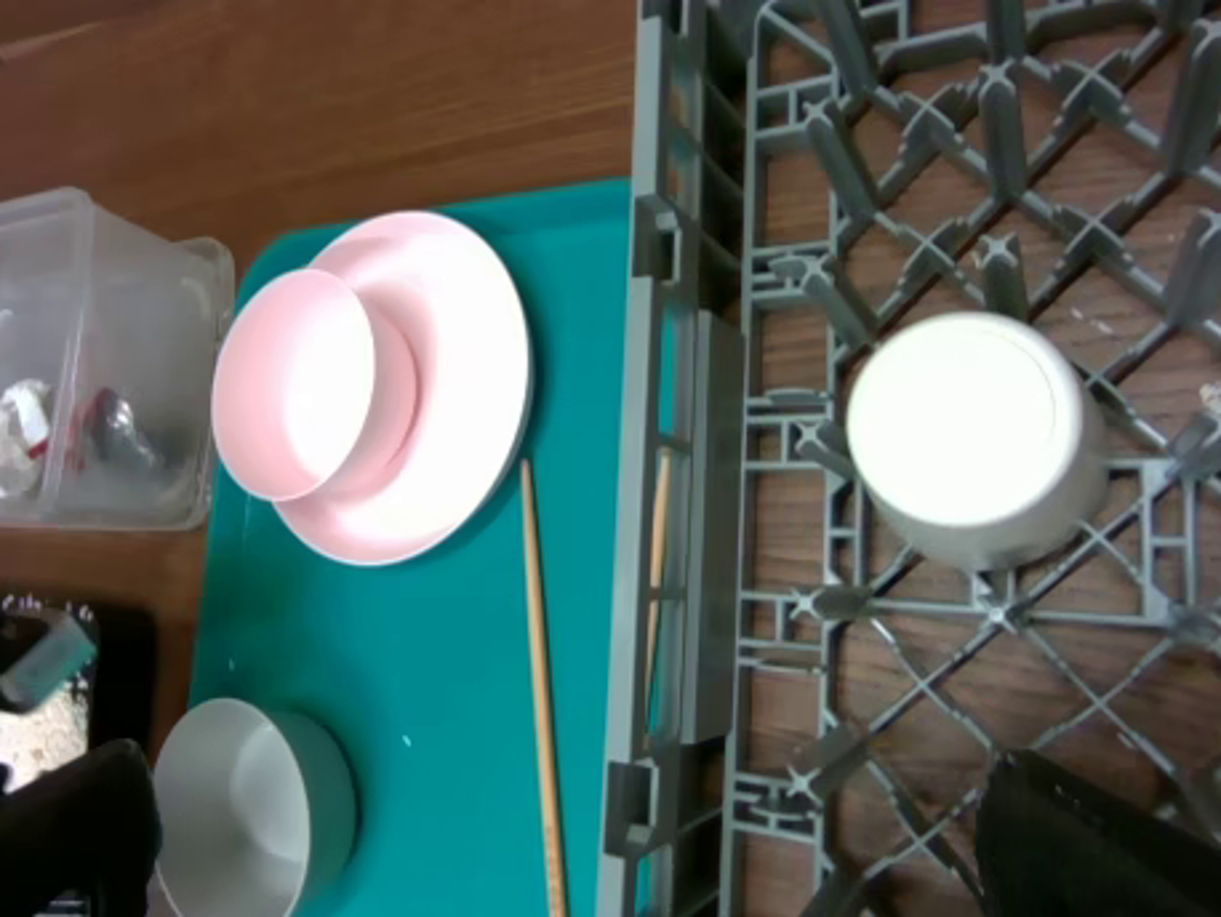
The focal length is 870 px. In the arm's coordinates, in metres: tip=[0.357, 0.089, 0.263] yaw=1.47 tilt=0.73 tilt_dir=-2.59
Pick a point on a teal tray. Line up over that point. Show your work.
Teal tray: at (385, 649)
Where the gripper would land: (896, 654)
Gap right in the picture ≈ -0.253 m
Gap up in the picture ≈ -0.009 m
Picture right, in the arm's axes = (cos(yaw), sin(yaw)) = (cos(1.47), sin(1.47)) = (0.101, 0.995)
Picture up, in the arm's axes = (-sin(yaw), cos(yaw)) = (-0.995, 0.101)
Move = gap right × picture right + gap up × picture up = -0.253 × (0.101, 0.995) + (-0.009) × (-0.995, 0.101) = (-0.017, -0.253) m
Goal = tip + move = (0.357, 0.089) + (-0.017, -0.253) = (0.340, -0.164) m
Length of the move = √((-0.017)² + (-0.253)²) = 0.254 m
Lined up before the move (within 0.02 m)? 0.254 ≥ 0.02, so no
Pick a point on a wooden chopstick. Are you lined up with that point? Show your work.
Wooden chopstick: at (531, 534)
Where the gripper would land: (896, 654)
Gap right in the picture ≈ -0.163 m
Gap up in the picture ≈ 0.049 m
Picture right, in the arm's axes = (cos(yaw), sin(yaw)) = (cos(1.47), sin(1.47)) = (0.101, 0.995)
Picture up, in the arm's axes = (-sin(yaw), cos(yaw)) = (-0.995, 0.101)
Move = gap right × picture right + gap up × picture up = -0.163 × (0.101, 0.995) + 0.049 × (-0.995, 0.101) = (-0.065, -0.157) m
Goal = tip + move = (0.357, 0.089) + (-0.065, -0.157) = (0.292, -0.068) m
Length of the move = √((-0.065)² + (-0.157)²) = 0.170 m
Lined up (within 0.02 m)? 0.170 ≥ 0.02, so no
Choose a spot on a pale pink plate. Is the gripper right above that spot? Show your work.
Pale pink plate: at (425, 275)
Where the gripper would land: (896, 654)
Gap right in the picture ≈ -0.228 m
Gap up in the picture ≈ 0.187 m
Picture right, in the arm's axes = (cos(yaw), sin(yaw)) = (cos(1.47), sin(1.47)) = (0.101, 0.995)
Picture up, in the arm's axes = (-sin(yaw), cos(yaw)) = (-0.995, 0.101)
Move = gap right × picture right + gap up × picture up = -0.228 × (0.101, 0.995) + 0.187 × (-0.995, 0.101) = (-0.209, -0.208) m
Goal = tip + move = (0.357, 0.089) + (-0.209, -0.208) = (0.148, -0.119) m
Length of the move = √((-0.209)² + (-0.208)²) = 0.295 m
Lined up (within 0.02 m)? 0.295 ≥ 0.02, so no
